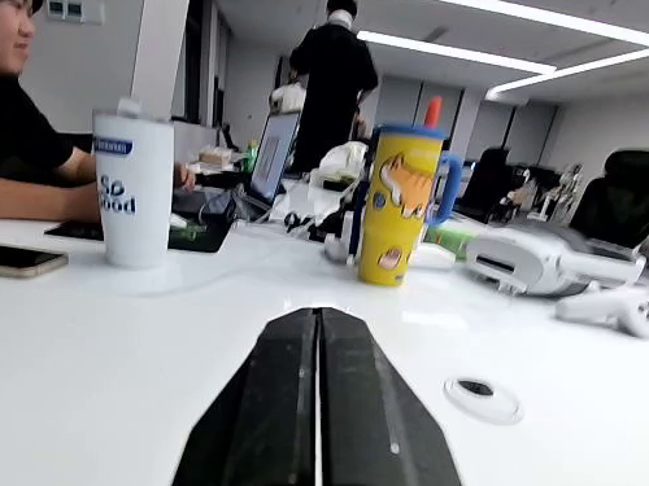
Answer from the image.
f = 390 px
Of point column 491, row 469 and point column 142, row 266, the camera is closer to point column 491, row 469.
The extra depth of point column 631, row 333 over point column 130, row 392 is 11.1 inches.
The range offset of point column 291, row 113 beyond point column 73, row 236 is 14.2 inches.
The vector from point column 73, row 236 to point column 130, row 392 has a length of 15.8 inches.
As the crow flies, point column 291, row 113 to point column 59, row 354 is 29.4 inches.
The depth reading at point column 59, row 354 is 10.7 inches.
